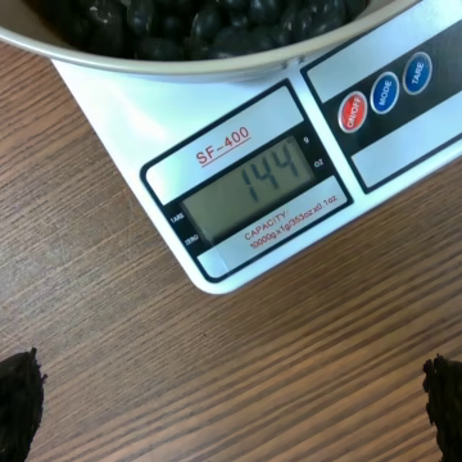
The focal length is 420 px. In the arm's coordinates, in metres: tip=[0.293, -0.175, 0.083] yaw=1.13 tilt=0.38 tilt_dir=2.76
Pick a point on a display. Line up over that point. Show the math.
Display: at (245, 193)
Spot straight below the gripper: (247, 290)
Gap right in the image ≈ -0.002 m
Gap up in the image ≈ 0.043 m
Image right, in the arm's axes = (cos(yaw), sin(yaw)) = (cos(1.13), sin(1.13)) = (0.427, 0.904)
Image up, in the arm's axes = (-sin(yaw), cos(yaw)) = (-0.904, 0.427)
Move = gap right * image right + gap up * image up = -0.002 * (0.427, 0.904) + 0.043 * (-0.904, 0.427) = (-0.040, 0.017) m
Goal = tip + move = (0.293, -0.175) + (-0.040, 0.017) = (0.253, -0.158) m
Distance to move = sqrt((-0.040)^2 + 0.017^2) = 0.043 m
Lined up already (within 0.02 m)? 0.043 >= 0.02, so no
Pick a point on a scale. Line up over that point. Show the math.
Scale: at (259, 159)
Spot straight below the gripper: (247, 290)
Gap right in the image ≈ 0.004 m
Gap up in the image ≈ 0.056 m
Image right, in the arm's axes = (cos(yaw), sin(yaw)) = (cos(1.13), sin(1.13)) = (0.427, 0.904)
Image up, in the arm's axes = (-sin(yaw), cos(yaw)) = (-0.904, 0.427)
Move = gap right * image right + gap up * image up = 0.004 * (0.427, 0.904) + 0.056 * (-0.904, 0.427) = (-0.049, 0.028) m
Goal = tip + move = (0.293, -0.175) + (-0.049, 0.028) = (0.244, -0.147) m
Distance to move = sqrt((-0.049)^2 + 0.028^2) = 0.056 m
Lined up already (within 0.02 m)? 0.056 >= 0.02, so no
